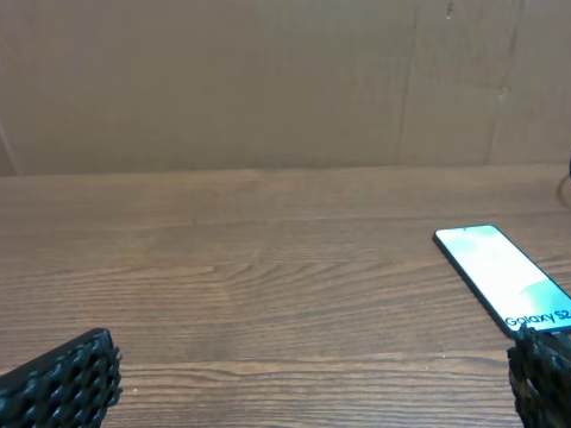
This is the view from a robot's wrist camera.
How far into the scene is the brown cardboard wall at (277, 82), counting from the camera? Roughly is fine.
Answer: 57 centimeters
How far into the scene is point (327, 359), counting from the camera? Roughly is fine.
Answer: 30 centimeters
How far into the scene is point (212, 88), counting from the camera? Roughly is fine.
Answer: 58 centimeters
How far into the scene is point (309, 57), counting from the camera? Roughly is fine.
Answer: 55 centimeters
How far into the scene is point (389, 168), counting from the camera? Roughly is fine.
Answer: 61 centimeters
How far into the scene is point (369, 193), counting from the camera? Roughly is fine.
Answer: 54 centimeters
